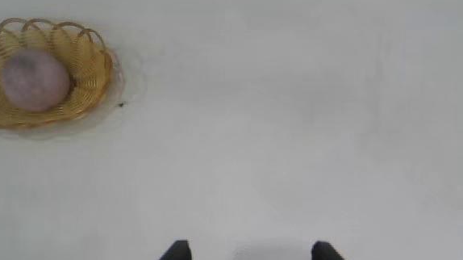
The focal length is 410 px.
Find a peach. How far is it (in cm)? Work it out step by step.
Pixel: (35, 78)
Opposite edges: (12, 102), (56, 59)
Size in the image = sqrt((56 - 12)^2 + (102 - 59)^2) = 62 px
Physical size ≈ 6.1 cm
Depth = focal length * physical size / size in the image = 410 * 6.1 / 62 = 40.3 cm
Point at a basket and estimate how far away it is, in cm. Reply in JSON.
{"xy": [89, 68], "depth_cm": 45.6}
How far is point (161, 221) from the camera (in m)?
0.43
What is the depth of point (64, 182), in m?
0.44
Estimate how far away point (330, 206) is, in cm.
42.4
